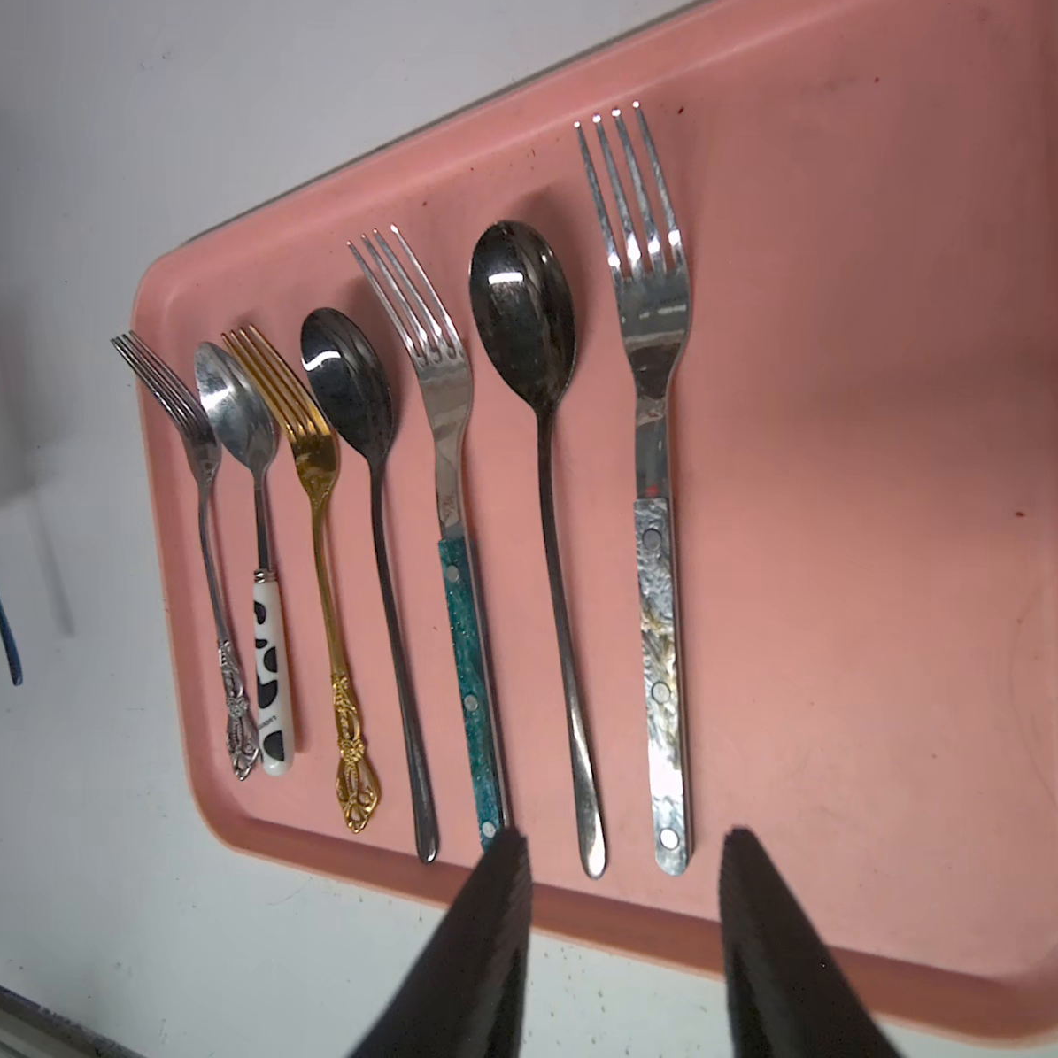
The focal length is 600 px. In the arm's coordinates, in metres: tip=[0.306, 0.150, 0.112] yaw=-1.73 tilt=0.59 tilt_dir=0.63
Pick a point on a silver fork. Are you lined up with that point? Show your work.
Silver fork: pixel (161, 381)
Spot straight below the gripper: (761, 675)
Error right in the image ≈ -0.281 m
Error up in the image ≈ 0.100 m
Image right, in the arm's axes = (cos(yaw), sin(yaw)) = (cos(-1.73), sin(-1.73)) = (-0.159, -0.987)
Image up, in the arm's axes = (-sin(yaw), cos(yaw)) = (0.987, -0.159)
Move = error right × image right + error up × image up = -0.281 × (-0.159, -0.987) + 0.100 × (0.987, -0.159) = (0.143, 0.261) m
Goal = tip + move = (0.306, 0.150) + (0.143, 0.261) = (0.449, 0.411) m
Length of the move = √(0.143² + 0.261²) = 0.298 m
Lined up (within 0.02 m)? 0.298 ≥ 0.02, so no
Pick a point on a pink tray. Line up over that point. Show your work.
Pink tray: pixel (869, 134)
Spot straight below the gripper: (761, 675)
Error right in the image ≈ 0.026 m
Error up in the image ≈ 0.145 m
Image right, in the arm's axes = (cos(yaw), sin(yaw)) = (cos(-1.73), sin(-1.73)) = (-0.159, -0.987)
Image up, in the arm's axes = (-sin(yaw), cos(yaw)) = (0.987, -0.159)
Move = error right × image right + error up × image up = 0.026 × (-0.159, -0.987) + 0.145 × (0.987, -0.159) = (0.139, -0.049) m
Goal = tip + move = (0.306, 0.150) + (0.139, -0.049) = (0.445, 0.101) m
Length of the move = √(0.139² + (-0.049)²) = 0.147 m
Lined up before the move (within 0.02 m)? 0.147 ≥ 0.02, so no
